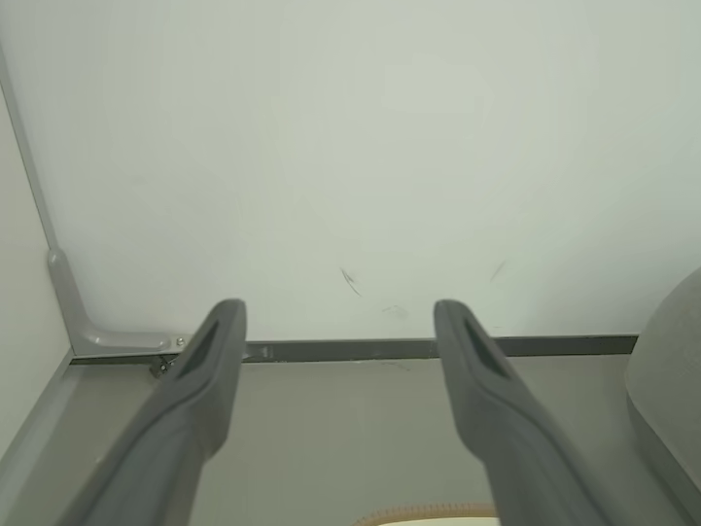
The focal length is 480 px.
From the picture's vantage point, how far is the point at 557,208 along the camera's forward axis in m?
0.794

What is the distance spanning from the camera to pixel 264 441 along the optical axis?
29.51 inches

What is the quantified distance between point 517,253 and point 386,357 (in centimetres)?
30.9

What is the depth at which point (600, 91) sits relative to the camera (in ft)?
2.290

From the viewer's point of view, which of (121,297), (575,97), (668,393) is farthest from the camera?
(121,297)

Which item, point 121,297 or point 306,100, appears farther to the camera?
point 121,297

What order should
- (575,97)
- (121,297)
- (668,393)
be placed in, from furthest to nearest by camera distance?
1. (121,297)
2. (575,97)
3. (668,393)

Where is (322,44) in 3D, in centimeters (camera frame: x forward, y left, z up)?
(65.0, 3.8, 30.5)

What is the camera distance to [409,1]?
24.69 inches

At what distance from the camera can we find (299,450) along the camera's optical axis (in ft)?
2.421

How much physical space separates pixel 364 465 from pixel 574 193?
0.545m

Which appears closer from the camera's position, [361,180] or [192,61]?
[192,61]

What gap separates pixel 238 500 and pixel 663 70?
872 millimetres

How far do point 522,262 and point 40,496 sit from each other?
82.8 cm

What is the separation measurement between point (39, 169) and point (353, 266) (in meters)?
0.516

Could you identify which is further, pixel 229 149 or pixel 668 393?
pixel 229 149

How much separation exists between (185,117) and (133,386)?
478 millimetres

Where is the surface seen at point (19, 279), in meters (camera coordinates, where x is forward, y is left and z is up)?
(0.676, 0.475, -0.024)

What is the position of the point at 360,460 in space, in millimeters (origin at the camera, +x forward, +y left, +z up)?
(724, -15, -296)

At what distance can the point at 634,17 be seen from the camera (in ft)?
2.118

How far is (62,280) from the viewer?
76.9 cm

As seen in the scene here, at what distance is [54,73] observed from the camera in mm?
648

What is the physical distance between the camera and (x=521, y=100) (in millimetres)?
701
